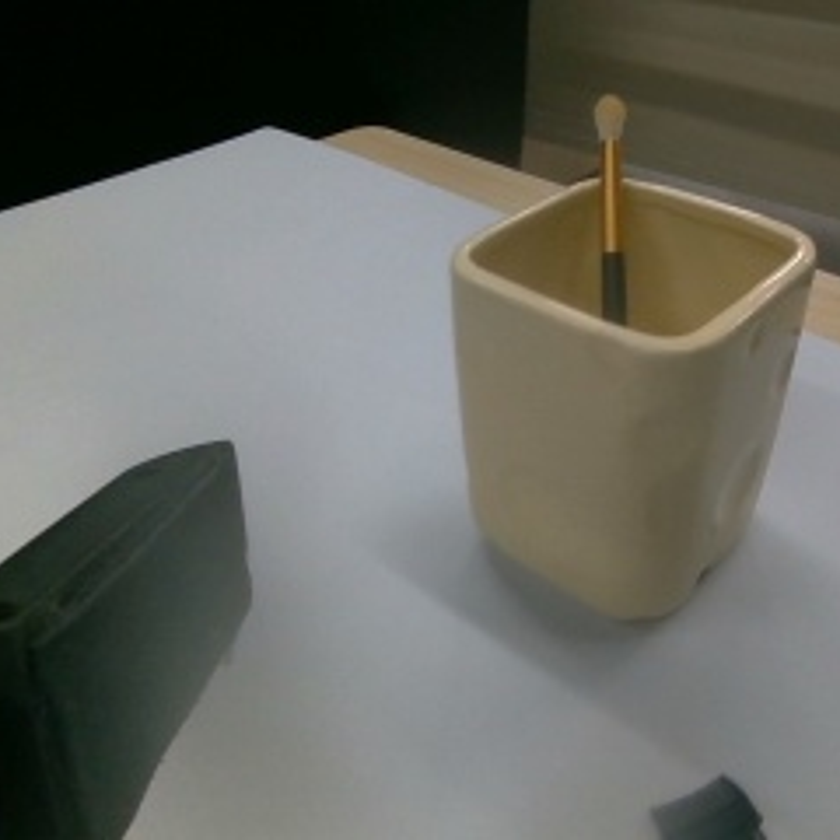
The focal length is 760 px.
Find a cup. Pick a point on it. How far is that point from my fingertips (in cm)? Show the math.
Where the fingertips would meet: at (594, 462), depth ~ 11.2 cm
Cup: at (621, 411), depth ~ 18.6 cm
Ahead = object depth - fingertip depth = 18.6 - 11.2 = 7.4 cm
Right of the fingertips ~ 1.2 cm
Down from the fingertips ~ -0.8 cm
Distance = sqrt(ahead**2 + right**2 + down**2) = sqrt(7.4**2 + 1.2**2 + (-0.8)**2) = 7.5 cm
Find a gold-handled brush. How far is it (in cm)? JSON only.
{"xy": [610, 113], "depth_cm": 23.7}
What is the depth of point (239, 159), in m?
0.56
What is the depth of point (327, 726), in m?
0.22
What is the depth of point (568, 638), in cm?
24.1
